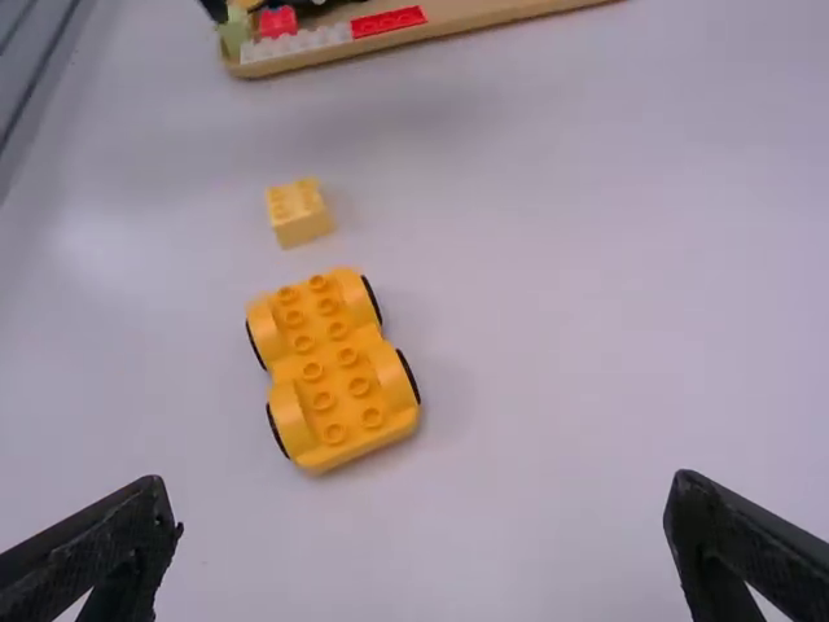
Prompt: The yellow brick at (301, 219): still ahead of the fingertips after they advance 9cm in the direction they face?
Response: Yes.

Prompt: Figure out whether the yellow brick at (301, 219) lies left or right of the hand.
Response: Left.

